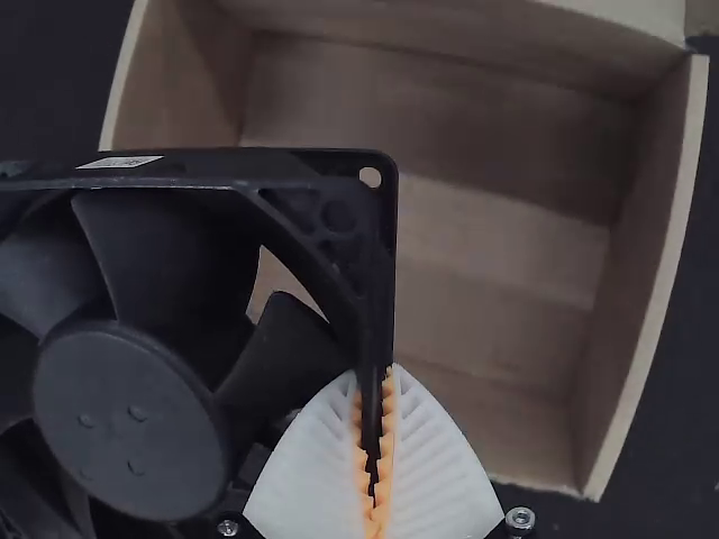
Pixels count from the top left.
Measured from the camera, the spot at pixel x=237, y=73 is 25.5 cm away.
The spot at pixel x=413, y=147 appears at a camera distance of 24.8 cm.
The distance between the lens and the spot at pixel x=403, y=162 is 25.0 cm.
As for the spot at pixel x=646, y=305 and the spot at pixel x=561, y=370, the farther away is the spot at pixel x=561, y=370.
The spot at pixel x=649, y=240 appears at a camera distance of 16.5 cm.
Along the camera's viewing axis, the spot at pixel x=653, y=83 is 18.1 cm out.
